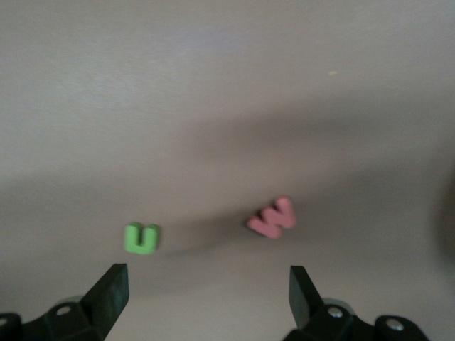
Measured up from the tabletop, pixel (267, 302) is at 0.0 centimeters.
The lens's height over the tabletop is 20.7 centimeters.
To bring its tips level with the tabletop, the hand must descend 6.2 centimeters.
